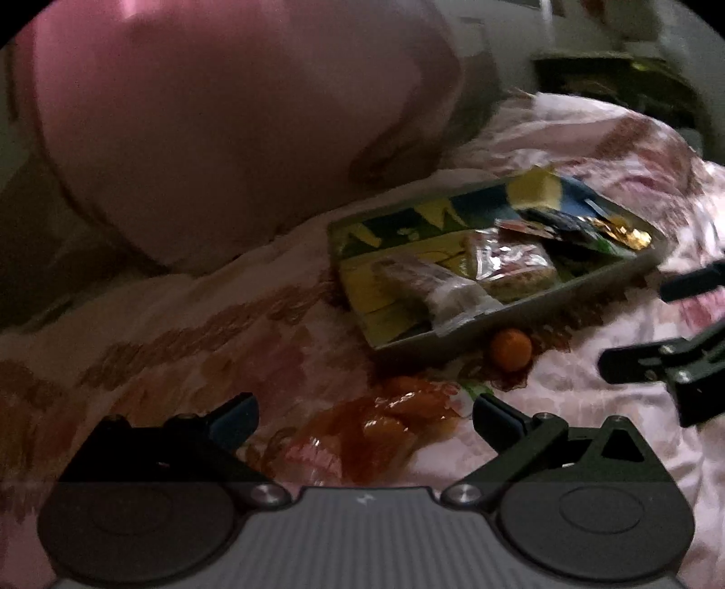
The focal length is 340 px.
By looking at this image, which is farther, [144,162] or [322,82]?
[322,82]

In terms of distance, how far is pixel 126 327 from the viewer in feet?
1.193

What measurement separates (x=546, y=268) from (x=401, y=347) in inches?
5.65

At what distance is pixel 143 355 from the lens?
12.40 inches

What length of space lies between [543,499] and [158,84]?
0.717 meters

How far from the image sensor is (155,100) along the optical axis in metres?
0.426

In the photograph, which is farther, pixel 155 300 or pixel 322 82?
pixel 322 82

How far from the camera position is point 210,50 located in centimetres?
42.1

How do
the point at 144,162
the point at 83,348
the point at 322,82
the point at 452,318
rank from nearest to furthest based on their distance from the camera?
the point at 452,318, the point at 83,348, the point at 144,162, the point at 322,82

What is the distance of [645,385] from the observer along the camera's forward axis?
177 millimetres

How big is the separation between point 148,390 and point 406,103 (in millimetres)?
660

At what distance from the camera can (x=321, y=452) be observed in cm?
15.8

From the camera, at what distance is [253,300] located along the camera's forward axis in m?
0.358

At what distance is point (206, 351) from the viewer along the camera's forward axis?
0.991 feet

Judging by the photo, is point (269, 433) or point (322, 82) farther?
point (322, 82)

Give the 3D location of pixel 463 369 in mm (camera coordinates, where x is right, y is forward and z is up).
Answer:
(73, 244, -41)

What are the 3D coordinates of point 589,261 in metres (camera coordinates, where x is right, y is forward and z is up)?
(0.233, 0.293, 0.056)

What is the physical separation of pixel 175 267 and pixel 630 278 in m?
0.606

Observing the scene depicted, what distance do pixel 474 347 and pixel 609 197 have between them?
351 mm

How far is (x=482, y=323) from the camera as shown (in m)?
0.235

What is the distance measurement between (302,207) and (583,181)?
52.5 cm

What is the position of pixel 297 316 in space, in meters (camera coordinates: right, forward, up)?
(-0.067, 0.320, -0.001)

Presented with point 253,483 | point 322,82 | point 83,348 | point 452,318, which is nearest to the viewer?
point 253,483
